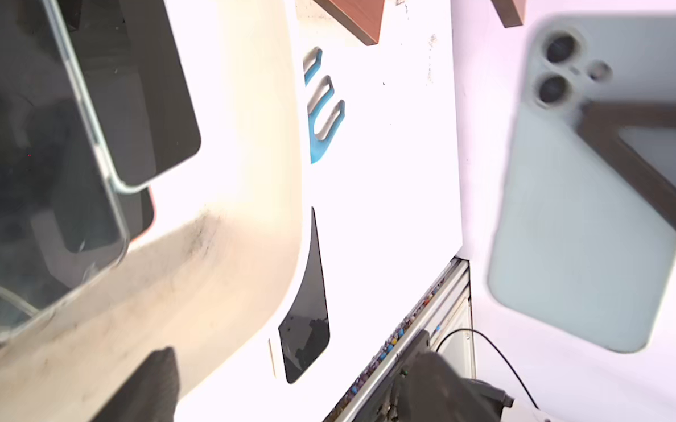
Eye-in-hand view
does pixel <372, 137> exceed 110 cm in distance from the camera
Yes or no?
no
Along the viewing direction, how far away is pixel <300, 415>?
40.7 cm
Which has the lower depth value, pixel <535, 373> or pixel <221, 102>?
pixel <221, 102>
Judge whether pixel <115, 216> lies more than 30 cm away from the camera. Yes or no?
no
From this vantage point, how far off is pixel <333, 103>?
39.5 cm
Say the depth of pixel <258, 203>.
27.6 cm
